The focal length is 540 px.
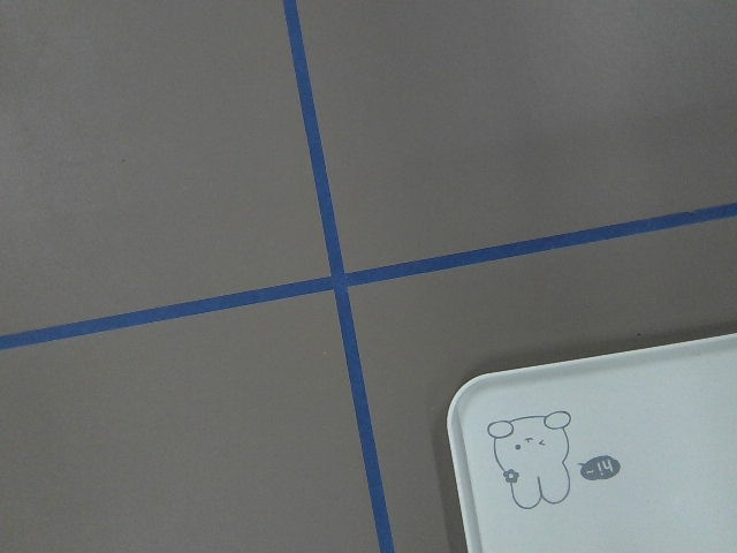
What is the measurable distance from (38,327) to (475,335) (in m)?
0.314

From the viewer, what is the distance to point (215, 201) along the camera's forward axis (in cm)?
39.4

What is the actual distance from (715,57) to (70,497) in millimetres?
571

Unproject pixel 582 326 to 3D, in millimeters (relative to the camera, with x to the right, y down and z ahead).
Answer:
(153, 34, 384)

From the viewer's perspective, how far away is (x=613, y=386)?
378mm

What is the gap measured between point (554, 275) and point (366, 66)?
20.9 centimetres

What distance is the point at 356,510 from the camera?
372 mm

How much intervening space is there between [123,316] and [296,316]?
124mm

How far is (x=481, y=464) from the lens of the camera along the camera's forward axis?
37.2cm

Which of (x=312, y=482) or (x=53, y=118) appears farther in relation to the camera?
(x=53, y=118)

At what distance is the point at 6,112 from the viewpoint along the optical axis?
401 millimetres

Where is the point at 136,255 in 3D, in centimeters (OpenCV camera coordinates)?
(-16.9, -1.8, 39.0)

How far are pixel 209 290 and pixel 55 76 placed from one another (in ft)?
0.665

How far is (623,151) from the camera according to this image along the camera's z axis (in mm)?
396

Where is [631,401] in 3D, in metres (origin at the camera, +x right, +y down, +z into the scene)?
(0.185, 0.086, 0.377)

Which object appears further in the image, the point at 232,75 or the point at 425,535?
the point at 232,75

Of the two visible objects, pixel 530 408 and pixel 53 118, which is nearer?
pixel 530 408

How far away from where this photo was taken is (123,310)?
0.386 metres

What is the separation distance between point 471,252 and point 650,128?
0.163 metres

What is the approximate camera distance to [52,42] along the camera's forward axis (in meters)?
0.406

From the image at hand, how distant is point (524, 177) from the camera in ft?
1.293
